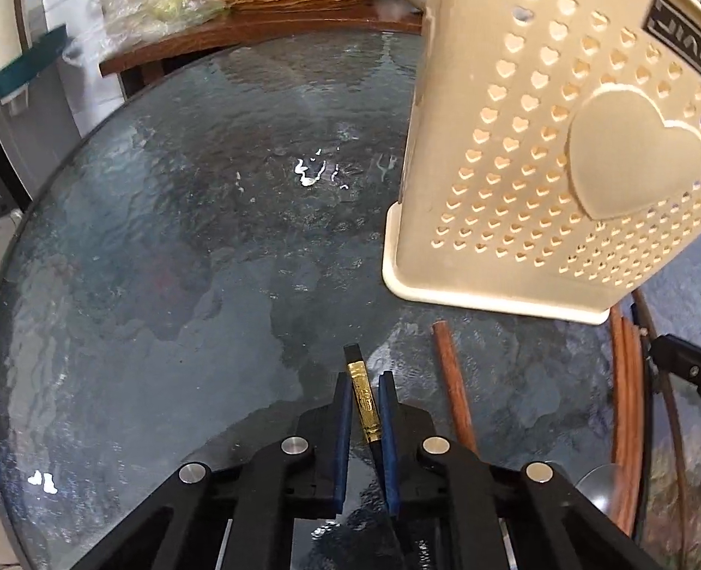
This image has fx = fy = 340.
* **3D dist the point at (x=416, y=484) to the point at (x=442, y=426):** 66 millimetres.
* **the point at (x=444, y=240) z distance from camera:** 122 millimetres.
* **range to the point at (x=88, y=331):** 137 millimetres.
* **measured distance the point at (x=444, y=240) to the point at (x=186, y=419):** 128 millimetres.
* **farther from viewpoint the point at (x=228, y=306) vs the point at (x=442, y=426):** The point at (x=228, y=306).
* **the point at (x=186, y=419) camera range:** 121 millimetres.
* **estimated depth of the point at (x=416, y=484):** 64 millimetres.
